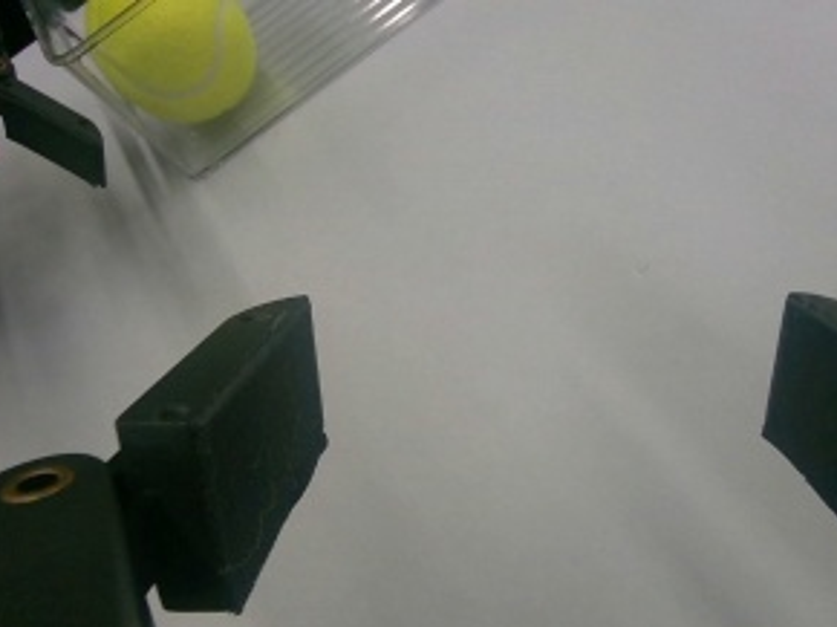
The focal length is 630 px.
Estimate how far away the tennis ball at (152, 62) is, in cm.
25.8
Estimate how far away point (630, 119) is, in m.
0.24
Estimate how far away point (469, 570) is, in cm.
18.2
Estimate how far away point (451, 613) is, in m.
0.18
